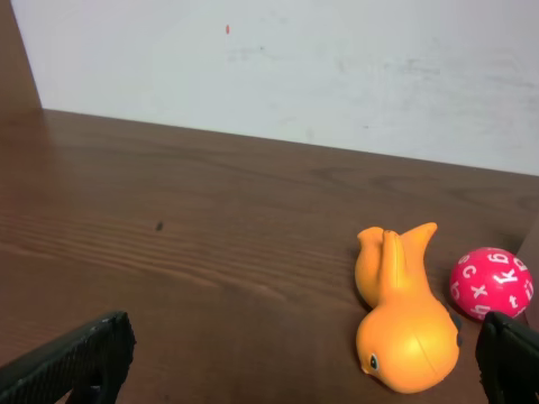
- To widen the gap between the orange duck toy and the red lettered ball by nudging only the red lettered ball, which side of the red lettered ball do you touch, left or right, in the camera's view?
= left
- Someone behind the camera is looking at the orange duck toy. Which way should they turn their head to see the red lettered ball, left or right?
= right
